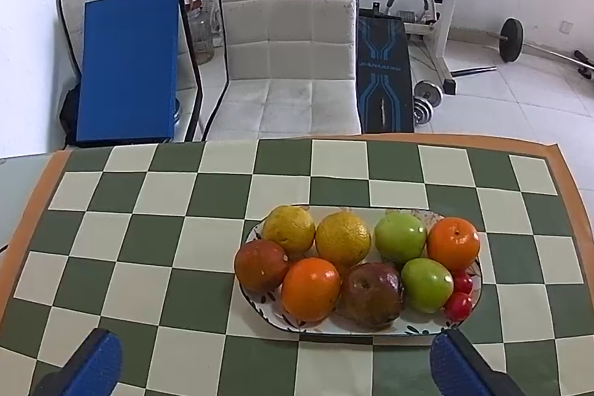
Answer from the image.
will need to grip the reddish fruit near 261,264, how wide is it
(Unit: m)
0.055 metres

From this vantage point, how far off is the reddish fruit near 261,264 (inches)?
14.4 inches

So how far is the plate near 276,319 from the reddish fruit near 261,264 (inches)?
2.4 inches

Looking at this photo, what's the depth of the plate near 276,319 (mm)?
375 millimetres

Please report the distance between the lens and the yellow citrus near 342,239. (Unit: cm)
38.2 centimetres

